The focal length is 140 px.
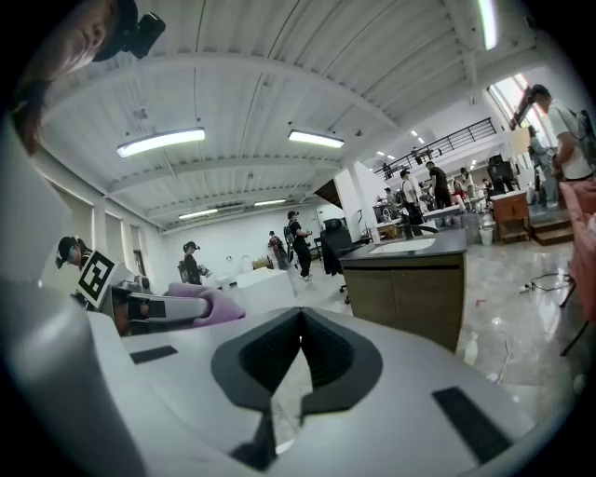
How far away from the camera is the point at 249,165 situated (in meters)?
2.652

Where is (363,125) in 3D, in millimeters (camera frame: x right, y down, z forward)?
(1332, -2441, 2369)

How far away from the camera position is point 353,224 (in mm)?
4437

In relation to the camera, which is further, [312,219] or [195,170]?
[312,219]

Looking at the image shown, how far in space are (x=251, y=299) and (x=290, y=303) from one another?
626 mm

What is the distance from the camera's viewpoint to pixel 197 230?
14.515 ft

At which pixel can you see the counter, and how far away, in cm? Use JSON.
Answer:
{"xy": [419, 247], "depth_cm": 67.9}

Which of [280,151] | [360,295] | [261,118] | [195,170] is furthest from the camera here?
[280,151]

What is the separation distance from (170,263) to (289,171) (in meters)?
5.055

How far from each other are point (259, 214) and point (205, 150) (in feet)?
11.603

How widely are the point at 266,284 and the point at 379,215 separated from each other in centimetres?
367.6

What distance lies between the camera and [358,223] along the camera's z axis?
14.587ft

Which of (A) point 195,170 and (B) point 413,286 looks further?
(A) point 195,170

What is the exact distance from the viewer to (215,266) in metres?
4.623

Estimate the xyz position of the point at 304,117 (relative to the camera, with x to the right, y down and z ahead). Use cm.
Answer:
(4.9, -206.8, 195.0)

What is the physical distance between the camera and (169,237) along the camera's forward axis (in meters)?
3.904

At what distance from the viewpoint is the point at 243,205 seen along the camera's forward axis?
4.816 meters

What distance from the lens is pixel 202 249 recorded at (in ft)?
14.663
